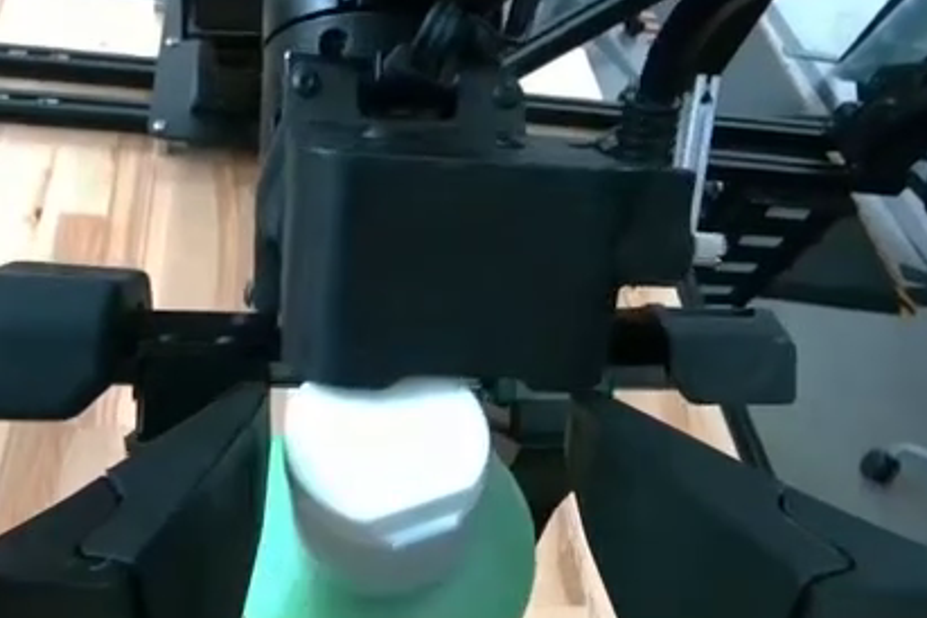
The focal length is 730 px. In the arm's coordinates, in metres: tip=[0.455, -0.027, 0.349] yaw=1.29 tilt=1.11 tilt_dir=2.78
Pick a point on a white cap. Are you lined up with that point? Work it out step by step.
White cap: pixel (389, 447)
Where the gripper would land if lowered straight down: (424, 433)
Gap right in the picture: about -0.008 m
Gap up in the picture: about -0.011 m
Picture right, in the arm's axes = (cos(yaw), sin(yaw)) = (cos(1.29), sin(1.29)) = (0.277, 0.961)
Picture up, in the arm's axes = (-sin(yaw), cos(yaw)) = (-0.961, 0.277)
Move = gap right * picture right + gap up * picture up = -0.008 * (0.277, 0.961) + (-0.011) * (-0.961, 0.277) = (0.008, -0.011) m
Target = tip + move = (0.455, -0.027) + (0.008, -0.011) = (0.463, -0.038) m
Distance to move = sqrt(0.008^2 + (-0.011)^2) = 0.014 m
Lined up (within 0.02 m)? 0.014 < 0.02, so yes
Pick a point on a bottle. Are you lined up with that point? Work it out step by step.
Bottle: pixel (393, 569)
Where the gripper would land if lowered straight down: (424, 433)
Gap right in the picture: about -0.006 m
Gap up in the picture: about -0.023 m
Picture right, in the arm's axes = (cos(yaw), sin(yaw)) = (cos(1.29), sin(1.29)) = (0.277, 0.961)
Picture up, in the arm's axes = (-sin(yaw), cos(yaw)) = (-0.961, 0.277)
Move = gap right * picture right + gap up * picture up = -0.006 * (0.277, 0.961) + (-0.023) * (-0.961, 0.277) = (0.020, -0.012) m
Target = tip + move = (0.455, -0.027) + (0.020, -0.012) = (0.475, -0.039) m
Distance to move = sqrt(0.020^2 + (-0.012)^2) = 0.023 m
Lined up (within 0.02 m)? 0.023 >= 0.02, so no
